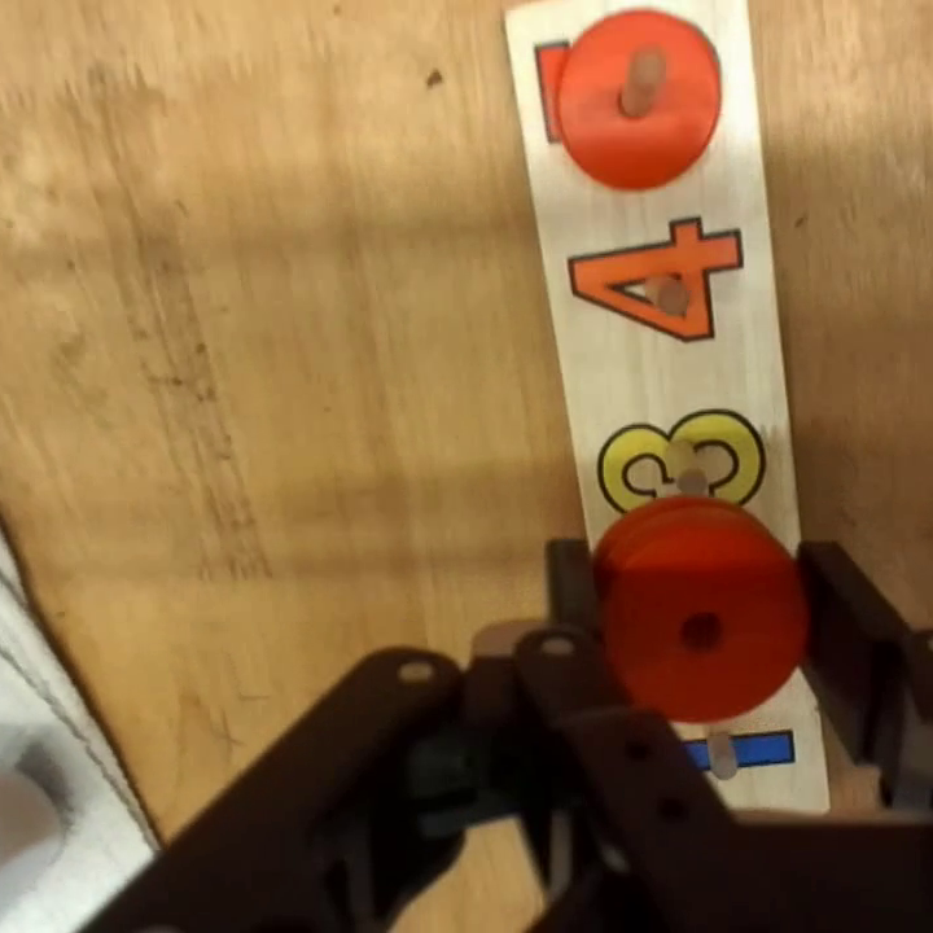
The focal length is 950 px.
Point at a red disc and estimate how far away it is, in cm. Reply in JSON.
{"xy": [633, 153], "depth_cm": 22.6}
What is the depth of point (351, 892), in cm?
9.8
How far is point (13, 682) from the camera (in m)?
0.27
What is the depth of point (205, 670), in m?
0.28
